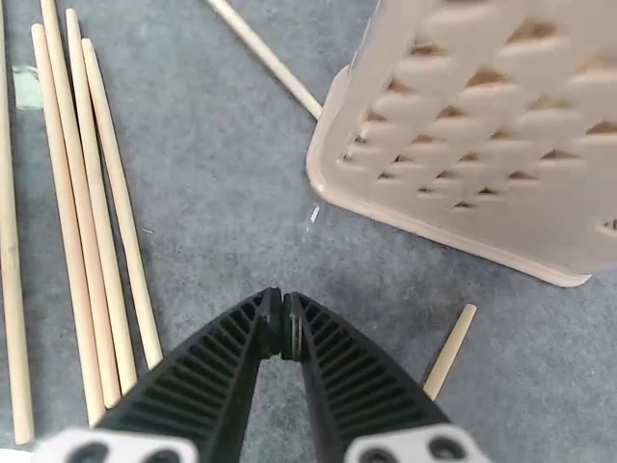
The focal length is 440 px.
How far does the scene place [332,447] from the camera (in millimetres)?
79

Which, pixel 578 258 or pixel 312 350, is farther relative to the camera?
pixel 578 258

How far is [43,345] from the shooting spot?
0.160 metres

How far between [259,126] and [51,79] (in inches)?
3.57

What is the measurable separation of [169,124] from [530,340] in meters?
0.181

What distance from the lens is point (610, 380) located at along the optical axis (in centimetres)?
18.6

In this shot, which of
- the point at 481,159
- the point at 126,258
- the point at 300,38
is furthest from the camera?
the point at 300,38

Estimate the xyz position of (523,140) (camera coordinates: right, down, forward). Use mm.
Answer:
(60, -24, 120)

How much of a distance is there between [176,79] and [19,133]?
69mm

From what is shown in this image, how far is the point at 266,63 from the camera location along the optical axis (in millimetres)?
210

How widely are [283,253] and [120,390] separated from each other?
0.078 meters

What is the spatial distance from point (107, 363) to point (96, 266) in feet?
0.118

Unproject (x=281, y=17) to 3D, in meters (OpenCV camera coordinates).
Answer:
(-0.012, -0.105, 0.219)

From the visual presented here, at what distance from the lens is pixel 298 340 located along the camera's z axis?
0.392ft

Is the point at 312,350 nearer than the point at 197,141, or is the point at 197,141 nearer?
the point at 312,350

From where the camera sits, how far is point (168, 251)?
177 millimetres

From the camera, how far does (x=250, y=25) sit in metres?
0.216

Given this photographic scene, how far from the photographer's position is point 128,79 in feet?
0.647

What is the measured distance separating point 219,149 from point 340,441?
143mm

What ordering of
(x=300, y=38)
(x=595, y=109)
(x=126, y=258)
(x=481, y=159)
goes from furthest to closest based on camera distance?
(x=300, y=38) → (x=126, y=258) → (x=481, y=159) → (x=595, y=109)

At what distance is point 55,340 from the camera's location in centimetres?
16.1

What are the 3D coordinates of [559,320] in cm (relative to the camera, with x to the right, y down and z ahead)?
(11.1, 4.0, 19.1)

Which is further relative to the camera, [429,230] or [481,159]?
[429,230]
